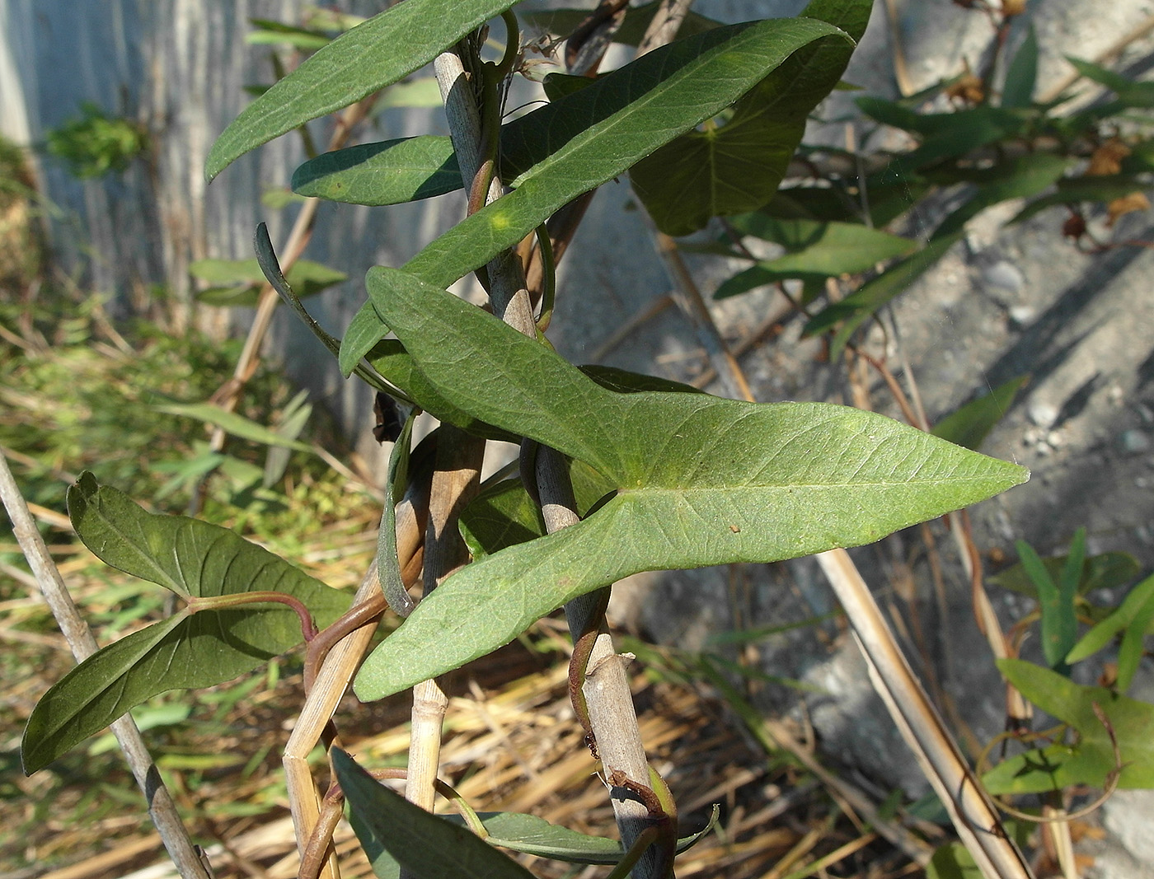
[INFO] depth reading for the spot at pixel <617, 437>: 7 in
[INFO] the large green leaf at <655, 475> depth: 7 in
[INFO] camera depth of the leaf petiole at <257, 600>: 9 in
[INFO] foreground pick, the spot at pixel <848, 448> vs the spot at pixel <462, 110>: the spot at pixel <848, 448>
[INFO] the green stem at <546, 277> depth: 8 in
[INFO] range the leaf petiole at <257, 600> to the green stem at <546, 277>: 3 in
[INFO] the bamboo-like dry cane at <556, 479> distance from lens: 8 in
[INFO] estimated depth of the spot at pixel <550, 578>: 7 in
